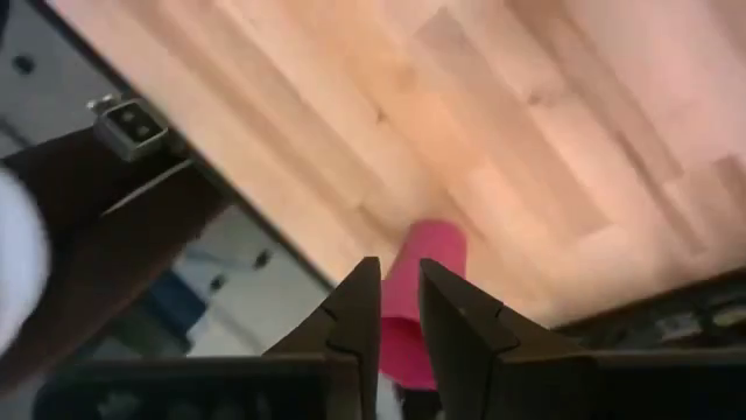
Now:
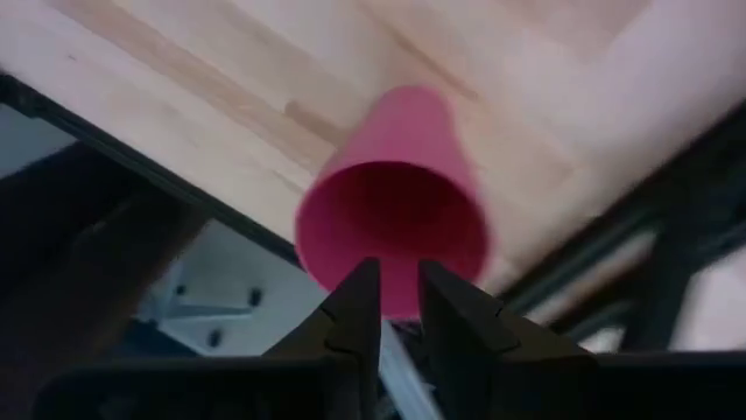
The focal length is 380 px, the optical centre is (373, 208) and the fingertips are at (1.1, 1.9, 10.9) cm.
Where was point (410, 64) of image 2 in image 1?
[443, 204]
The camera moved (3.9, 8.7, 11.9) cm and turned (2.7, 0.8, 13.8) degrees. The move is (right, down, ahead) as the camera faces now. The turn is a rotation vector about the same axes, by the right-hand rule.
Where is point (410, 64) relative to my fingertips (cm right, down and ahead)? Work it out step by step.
In image 1: (443, 204)
Lens distortion: small
Corrected for the turn = (443, 204) rotated by (-2.7, -0.8, -13.8) degrees = (437, 206)
Parallax in y = 206 - 64 = 142 px
Pixels from centre = 206 - 208 = -2 px
Depth = (focal length * move down - pixels from centre * move ahead) / parallax = (380 * 8.7 - (-2) * 11.9) / 142 = (3306 - (-23.8)) / 142 = 3329.8 / 142 = 23.4 cm
Right of the camera = (x - centre x) * depth / focal length = (410 - 373) * 23.4 / 380 = 2.3 cm
Down from the camera = (y - centre y) * depth / focal length = (64 - 208) * 23.4 / 380 = -8.9 cm
Offset = (right, down, depth) - fingertips = (2.3, -8.9, 23.4) - (1.1, 1.9, 10.9) = (1.2, -10.8, 12.5) cm
If I closed now, would that point be between the fingertips? no
